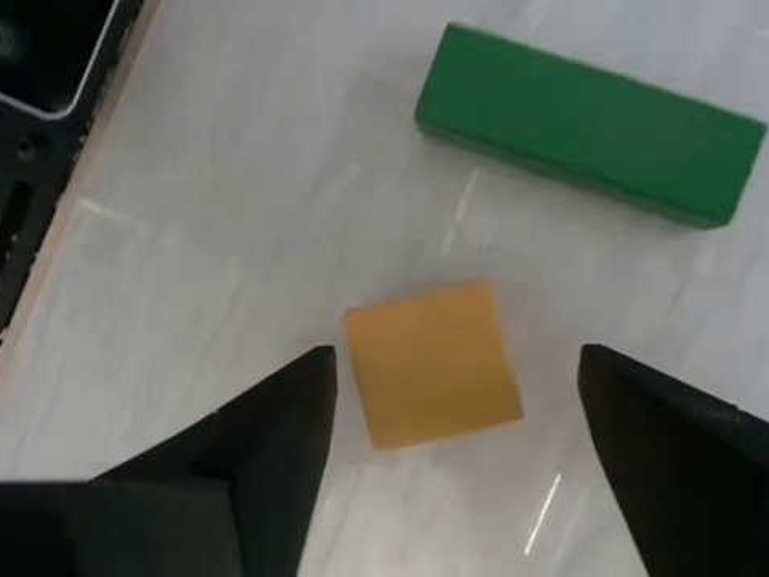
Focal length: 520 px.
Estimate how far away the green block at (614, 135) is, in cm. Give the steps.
Physical size ≈ 7.0 cm
Endpoints: (430, 74), (745, 179)
Size in the image = √((745 - 430)² + (179 - 74)²) = 332 px
Depth = focal length × physical size / size in the image = 520 × 7.0 / 332 = 11.0 cm
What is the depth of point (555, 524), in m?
0.123
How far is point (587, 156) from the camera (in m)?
0.110
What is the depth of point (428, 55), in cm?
12.9
